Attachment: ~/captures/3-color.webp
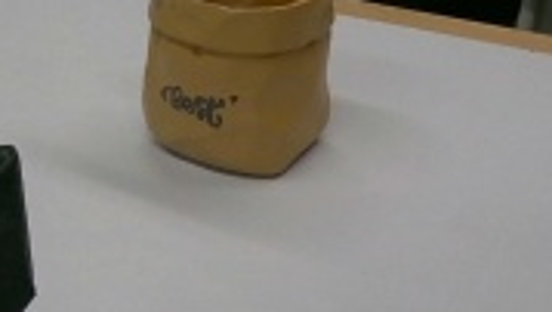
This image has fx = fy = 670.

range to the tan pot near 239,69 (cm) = 26.6
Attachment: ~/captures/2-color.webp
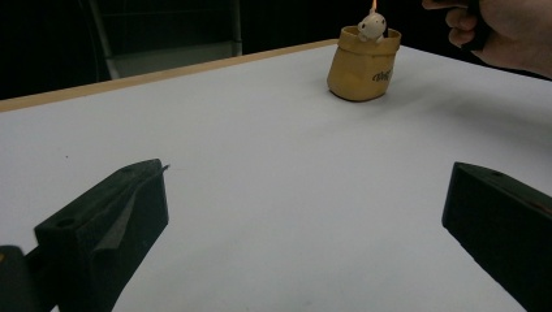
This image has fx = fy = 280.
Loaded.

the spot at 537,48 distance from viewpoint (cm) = 27.9
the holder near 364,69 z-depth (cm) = 33.4
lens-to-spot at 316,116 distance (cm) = 32.6
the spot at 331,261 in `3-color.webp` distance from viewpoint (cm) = 24.8
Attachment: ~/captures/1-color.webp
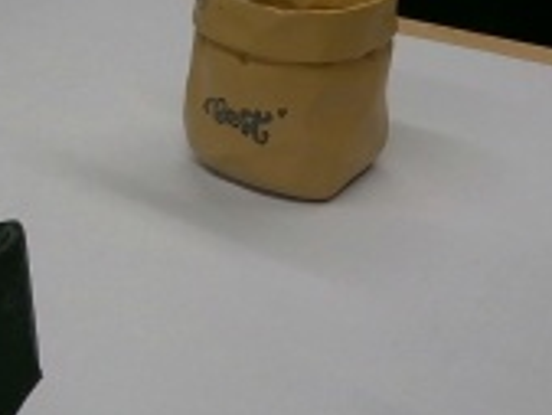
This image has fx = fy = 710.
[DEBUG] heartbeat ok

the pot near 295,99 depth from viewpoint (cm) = 26.1
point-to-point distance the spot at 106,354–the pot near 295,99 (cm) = 11.3
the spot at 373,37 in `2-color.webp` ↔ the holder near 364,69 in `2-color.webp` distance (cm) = 3.8
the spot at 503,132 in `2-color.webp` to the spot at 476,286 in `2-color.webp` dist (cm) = 22.9
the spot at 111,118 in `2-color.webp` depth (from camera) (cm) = 30.5
